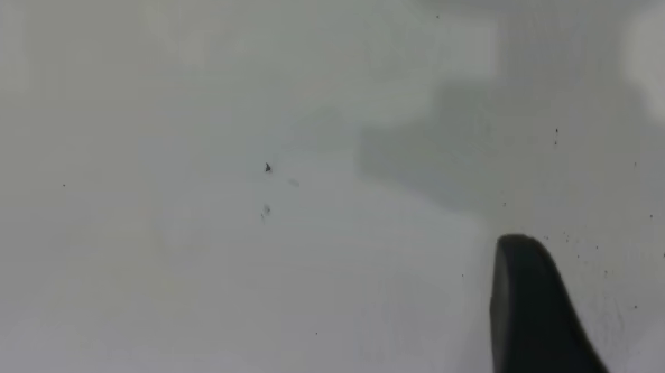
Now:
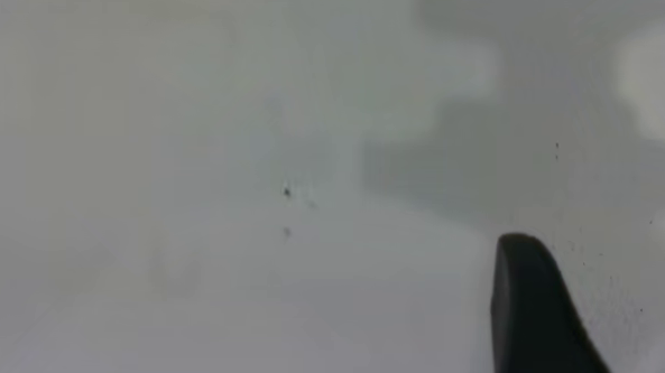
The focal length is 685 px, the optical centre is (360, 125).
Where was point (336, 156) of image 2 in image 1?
[326, 133]
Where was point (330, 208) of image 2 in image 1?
[317, 188]
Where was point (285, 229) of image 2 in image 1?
[269, 207]
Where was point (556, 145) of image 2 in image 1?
[557, 132]
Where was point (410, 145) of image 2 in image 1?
[404, 125]
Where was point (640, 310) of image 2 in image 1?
[635, 307]
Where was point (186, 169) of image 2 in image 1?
[168, 140]
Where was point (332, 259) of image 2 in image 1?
[317, 240]
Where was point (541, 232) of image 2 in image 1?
[536, 222]
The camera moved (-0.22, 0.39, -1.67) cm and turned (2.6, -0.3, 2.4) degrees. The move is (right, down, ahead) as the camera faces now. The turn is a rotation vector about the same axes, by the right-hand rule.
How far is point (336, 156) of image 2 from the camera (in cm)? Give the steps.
In image 1: (326, 133)
Lens distortion: small
With the camera's turn undone = (326, 133) rotated by (-2.6, 0.3, -2.4) degrees = (331, 165)
Disparity in y = 165 - 156 = 9 px, too small to triangulate
Depth ≈ 34.1 cm
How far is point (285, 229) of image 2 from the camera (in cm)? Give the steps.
In image 1: (269, 207)
Lens distortion: small
With the camera's turn undone = (269, 207) rotated by (-2.6, 0.3, -2.4) degrees = (276, 242)
Disparity in y = 242 - 229 = 13 px
Pixels from centre = 242 - 125 = 117 px
Depth = (focal length × move down - pixels from centre × move ahead) / disparity = (685 × 0.39 - 117 × (-1.67)) / 13 = (267.15 - (-195.39)) / 13 = 462.54 / 13 = 35.6 cm
